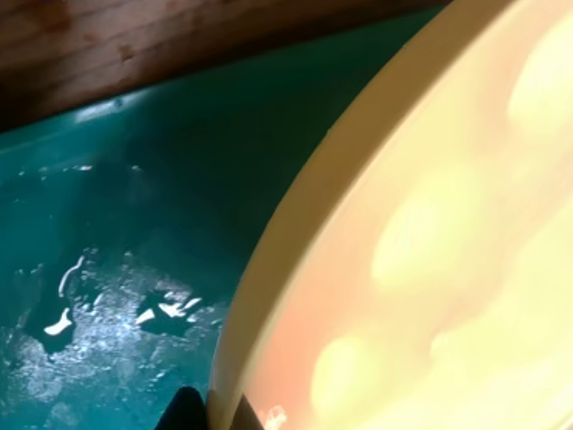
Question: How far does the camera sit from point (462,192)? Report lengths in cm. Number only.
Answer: 11.0

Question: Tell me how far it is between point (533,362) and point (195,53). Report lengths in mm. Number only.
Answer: 135

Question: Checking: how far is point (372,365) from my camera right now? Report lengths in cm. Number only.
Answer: 11.8

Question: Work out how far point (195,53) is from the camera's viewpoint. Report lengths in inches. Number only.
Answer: 5.7

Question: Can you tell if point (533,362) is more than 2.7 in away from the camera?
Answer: Yes

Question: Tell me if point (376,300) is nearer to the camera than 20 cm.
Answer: Yes

